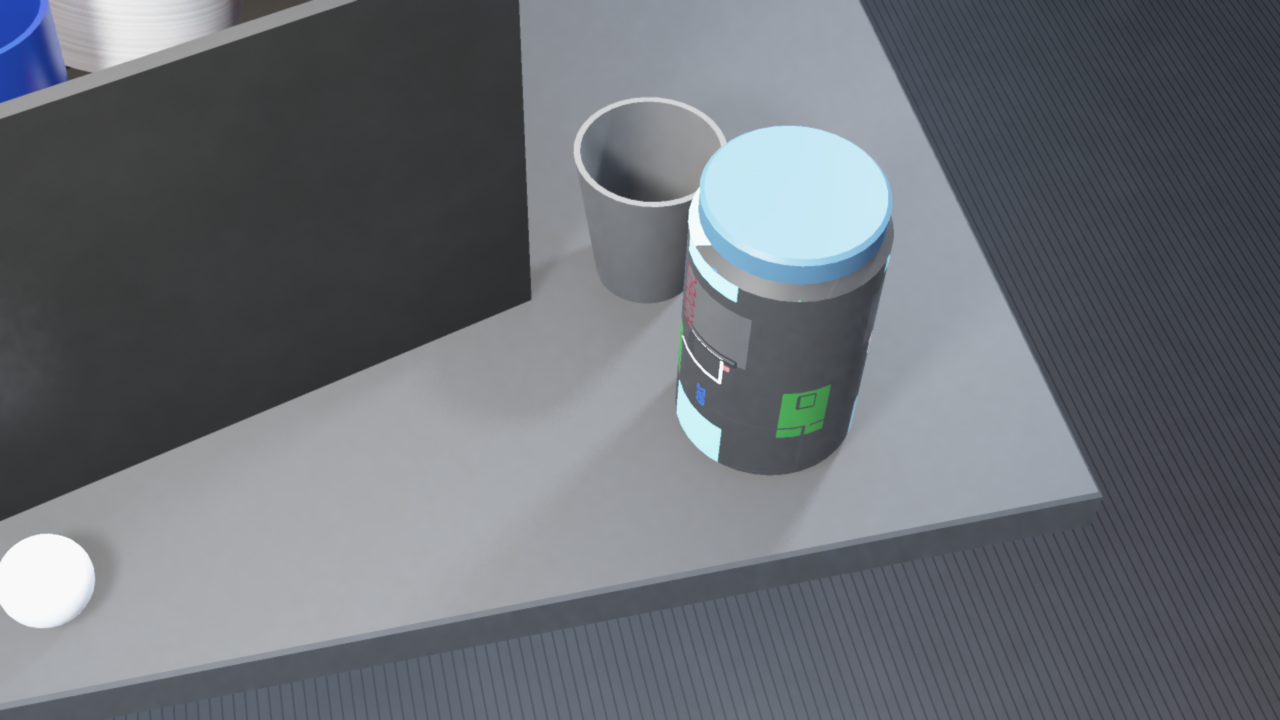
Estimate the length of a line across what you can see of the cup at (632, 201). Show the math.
Real size ≈ 10.0 cm
Opposite edges: (607, 288), (663, 98)
Apparent size = √((663 − 607)² + (288 − 98)²) = 198 px
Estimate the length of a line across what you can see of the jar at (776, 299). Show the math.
Real size ≈ 8.3 cm
Opposite edges: (684, 278), (874, 322)
Apparent size = √((874 − 684)² + (322 − 278)²) = 195 px
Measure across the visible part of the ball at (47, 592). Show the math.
Real size ≈ 3.9 cm
Opposite edges: (47, 534), (47, 627)
Apparent size = 627 − 534 = 93 px
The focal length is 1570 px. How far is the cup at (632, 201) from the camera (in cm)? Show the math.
Distance = focal length × real size ÷ apparent size = 1570 × 10.0 ÷ 198 = 79.3 cm
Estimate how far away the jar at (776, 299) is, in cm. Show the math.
Distance = focal length × real size ÷ apparent size = 1570 × 8.3 ÷ 195 = 66.8 cm
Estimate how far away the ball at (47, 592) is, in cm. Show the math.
Distance = focal length × real size ÷ apparent size = 1570 × 3.9 ÷ 93 = 65.8 cm
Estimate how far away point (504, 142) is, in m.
0.707
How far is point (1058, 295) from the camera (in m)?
1.913
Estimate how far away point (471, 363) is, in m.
0.776
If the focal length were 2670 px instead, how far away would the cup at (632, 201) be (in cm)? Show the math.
Distance = focal length × real size ÷ apparent size = 2670 × 10.0 ÷ 198 = 134.8 cm
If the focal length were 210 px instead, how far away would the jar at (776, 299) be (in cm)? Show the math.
Distance = focal length × real size ÷ apparent size = 210 × 8.3 ÷ 195 = 8.9 cm
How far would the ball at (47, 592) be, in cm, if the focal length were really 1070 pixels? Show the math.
Distance = focal length × real size ÷ apparent size = 1070 × 3.9 ÷ 93 = 44.9 cm
